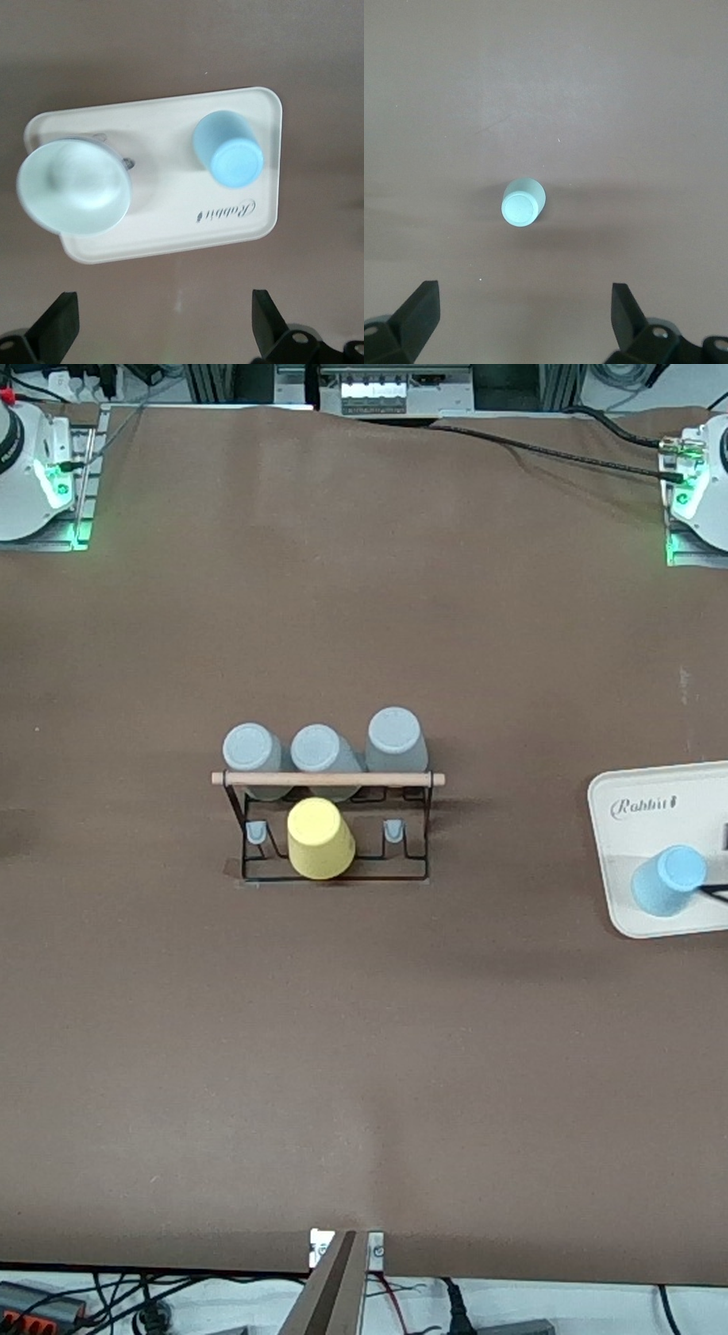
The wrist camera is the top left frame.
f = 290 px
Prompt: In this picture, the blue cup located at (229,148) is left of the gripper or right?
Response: Right

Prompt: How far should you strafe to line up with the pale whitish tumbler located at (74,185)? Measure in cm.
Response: Left: 12.8cm

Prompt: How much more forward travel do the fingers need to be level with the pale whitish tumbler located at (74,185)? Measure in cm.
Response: 20.6cm

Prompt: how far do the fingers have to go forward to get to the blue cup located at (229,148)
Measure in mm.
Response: 135mm

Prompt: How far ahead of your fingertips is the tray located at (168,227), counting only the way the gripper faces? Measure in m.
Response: 0.263m

